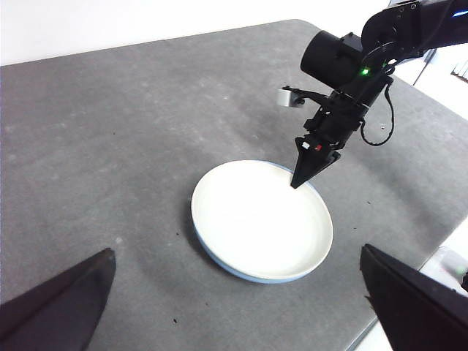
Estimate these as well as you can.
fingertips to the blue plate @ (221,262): 2.5 centimetres to the left / 18.5 centimetres down / 25.8 centimetres forward
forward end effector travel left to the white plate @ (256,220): 33.5 centimetres
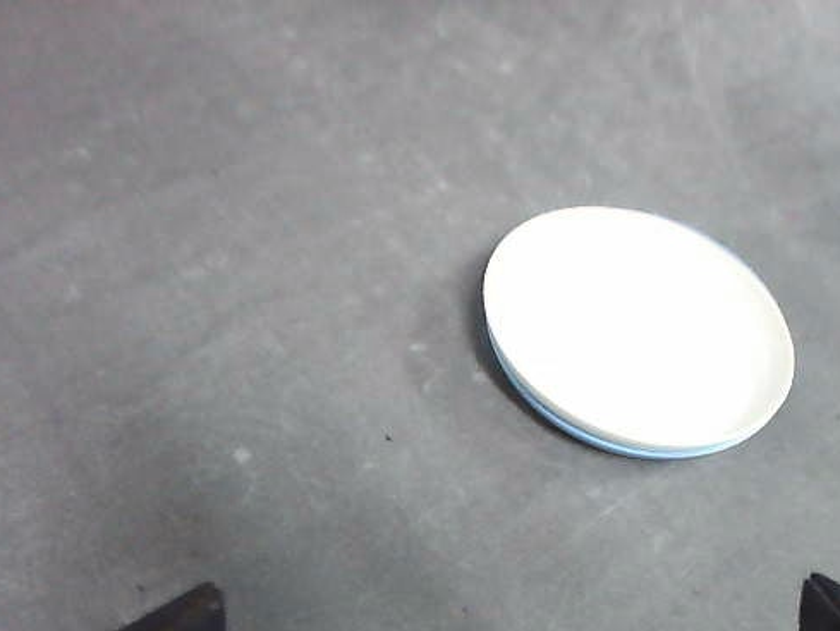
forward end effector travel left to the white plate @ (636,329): 39.9 centimetres
